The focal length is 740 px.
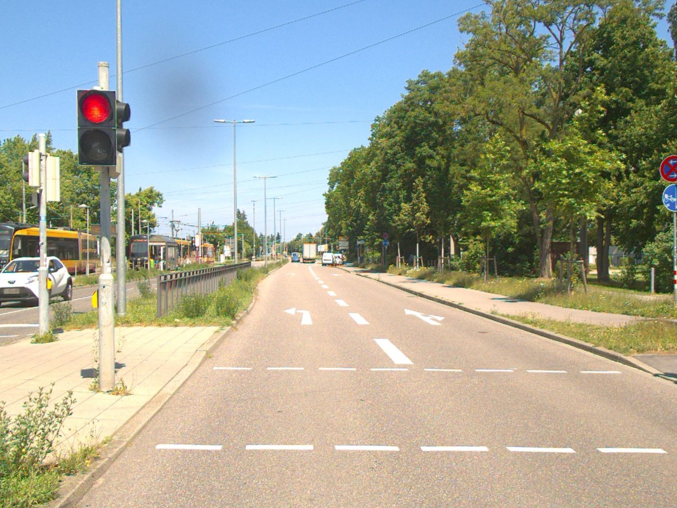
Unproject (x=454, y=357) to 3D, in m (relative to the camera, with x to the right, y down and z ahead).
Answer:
(1.74, 1.48, 11.12)

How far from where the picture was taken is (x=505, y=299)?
75.7 ft

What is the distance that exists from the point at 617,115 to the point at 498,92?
953 cm

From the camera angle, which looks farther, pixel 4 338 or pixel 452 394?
pixel 4 338

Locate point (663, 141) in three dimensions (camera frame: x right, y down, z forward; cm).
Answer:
(1460, -485, 3351)

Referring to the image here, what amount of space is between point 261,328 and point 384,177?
50043mm

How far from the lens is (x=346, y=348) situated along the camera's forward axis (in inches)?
470

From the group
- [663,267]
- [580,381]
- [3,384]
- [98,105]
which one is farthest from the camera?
[663,267]

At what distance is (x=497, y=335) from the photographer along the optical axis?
557 inches

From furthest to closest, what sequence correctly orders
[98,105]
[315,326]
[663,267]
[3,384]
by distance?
[663,267] > [315,326] > [3,384] > [98,105]

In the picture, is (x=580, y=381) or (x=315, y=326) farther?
(x=315, y=326)

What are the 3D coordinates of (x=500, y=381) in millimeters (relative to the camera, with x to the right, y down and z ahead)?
(1991, 1486, 9103)

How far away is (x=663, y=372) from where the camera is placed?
9803mm

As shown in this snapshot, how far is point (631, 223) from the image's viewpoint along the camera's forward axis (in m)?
31.5

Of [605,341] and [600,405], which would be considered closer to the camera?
[600,405]

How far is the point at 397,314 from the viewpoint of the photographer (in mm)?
19019

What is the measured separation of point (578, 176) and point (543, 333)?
882 cm

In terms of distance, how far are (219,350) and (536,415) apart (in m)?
5.76

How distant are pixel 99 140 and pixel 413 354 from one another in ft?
19.2

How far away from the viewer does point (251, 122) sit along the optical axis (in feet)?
136

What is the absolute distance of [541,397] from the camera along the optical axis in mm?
8045

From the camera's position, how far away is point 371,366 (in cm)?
1006

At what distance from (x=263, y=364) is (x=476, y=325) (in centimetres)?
730
